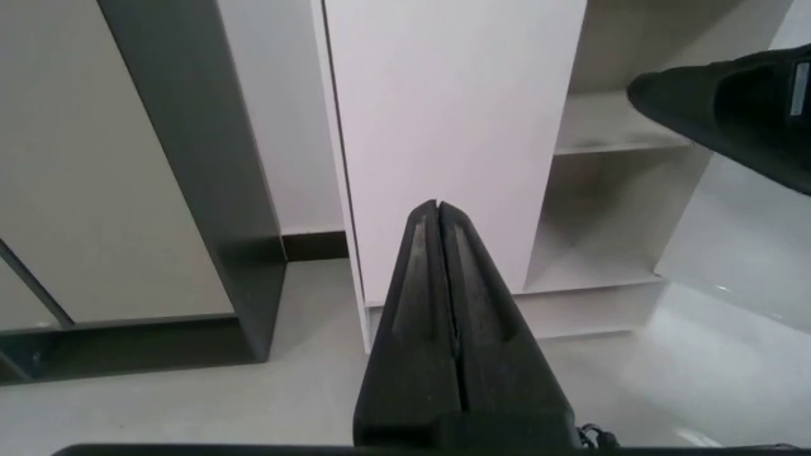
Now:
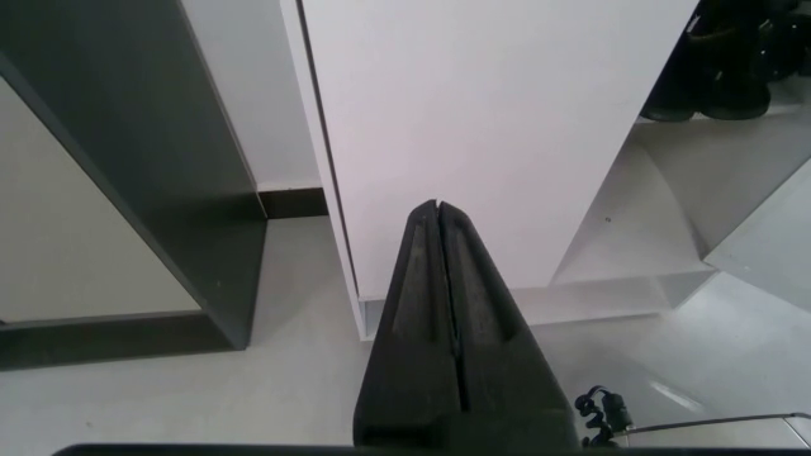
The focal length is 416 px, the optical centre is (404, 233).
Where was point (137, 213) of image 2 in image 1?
[202, 217]
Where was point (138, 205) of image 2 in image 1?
[203, 212]
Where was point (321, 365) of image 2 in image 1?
[331, 376]
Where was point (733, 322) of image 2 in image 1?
[698, 338]
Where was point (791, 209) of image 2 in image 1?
[703, 217]
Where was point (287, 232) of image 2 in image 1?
[303, 272]
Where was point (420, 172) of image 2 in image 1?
[410, 181]
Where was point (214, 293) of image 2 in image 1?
[246, 302]
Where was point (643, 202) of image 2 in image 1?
[601, 231]
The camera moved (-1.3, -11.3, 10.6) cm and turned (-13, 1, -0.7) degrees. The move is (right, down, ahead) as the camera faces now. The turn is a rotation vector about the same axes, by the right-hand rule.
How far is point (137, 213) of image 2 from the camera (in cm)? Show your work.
Match in image 1: (202, 217)
Lens distortion: small
Corrected for the turn = (202, 217) rotated by (13, -1, 0.7) degrees = (186, 117)
Disparity in y = 117 − 213 = -96 px
Pixels from centre = 117 − 233 = -116 px
Depth = (focal length × move down − pixels from centre × move ahead) / disparity = (416 × (-11.3) − (-116) × 10.6) / (-96) = (-4700.8 − (-1229.6)) / (-96) = -3471.2 / (-96) = 36.2 cm
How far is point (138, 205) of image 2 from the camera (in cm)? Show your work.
Match in image 1: (203, 212)
Lens distortion: small
Corrected for the turn = (203, 212) rotated by (13, -1, 0.7) degrees = (187, 111)
Disparity in y = 111 − 205 = -94 px
Pixels from centre = 111 − 233 = -122 px
Depth = (focal length × move down − pixels from centre × move ahead) / disparity = (416 × (-11.3) − (-122) × 10.6) / (-94) = (-4700.8 − (-1293.2)) / (-94) = -3407.6 / (-94) = 36.3 cm
